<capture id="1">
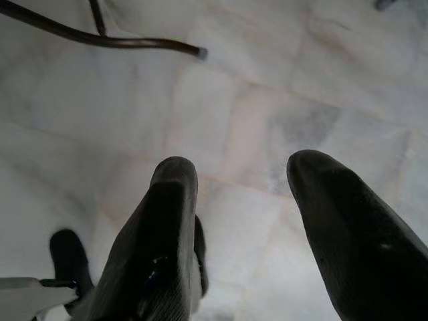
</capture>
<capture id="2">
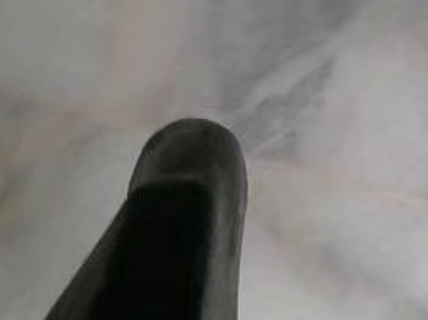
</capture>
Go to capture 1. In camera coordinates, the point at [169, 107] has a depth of 66 cm.
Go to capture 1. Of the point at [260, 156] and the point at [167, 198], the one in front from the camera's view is the point at [167, 198].
